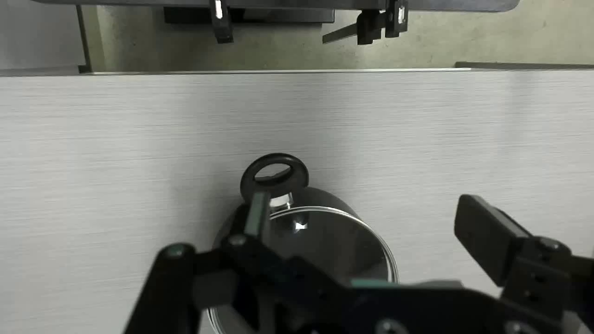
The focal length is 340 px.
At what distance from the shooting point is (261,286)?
0.096 meters

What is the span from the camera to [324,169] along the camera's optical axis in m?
0.528

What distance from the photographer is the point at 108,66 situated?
1.331 meters

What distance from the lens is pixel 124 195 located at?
0.484 metres

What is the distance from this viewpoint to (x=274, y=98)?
483mm

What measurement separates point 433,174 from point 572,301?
470 millimetres

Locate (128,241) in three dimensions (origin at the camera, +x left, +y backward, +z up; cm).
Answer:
(25.3, -50.6, -10.9)

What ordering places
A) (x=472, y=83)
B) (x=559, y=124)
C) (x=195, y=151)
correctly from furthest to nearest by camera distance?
(x=559, y=124) → (x=472, y=83) → (x=195, y=151)

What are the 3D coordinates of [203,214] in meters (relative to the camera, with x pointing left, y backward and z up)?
(0.144, -0.514, -0.069)

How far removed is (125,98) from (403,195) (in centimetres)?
44.2

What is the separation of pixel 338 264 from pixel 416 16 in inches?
52.17

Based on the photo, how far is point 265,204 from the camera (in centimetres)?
14.4

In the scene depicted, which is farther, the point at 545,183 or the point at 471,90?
the point at 545,183

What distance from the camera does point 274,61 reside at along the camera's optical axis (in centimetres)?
143.2

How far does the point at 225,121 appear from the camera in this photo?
0.479m

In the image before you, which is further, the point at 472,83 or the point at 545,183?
the point at 545,183

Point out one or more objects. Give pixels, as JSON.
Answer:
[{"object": "dull teal strip", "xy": [371, 283]}]

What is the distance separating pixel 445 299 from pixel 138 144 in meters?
0.462
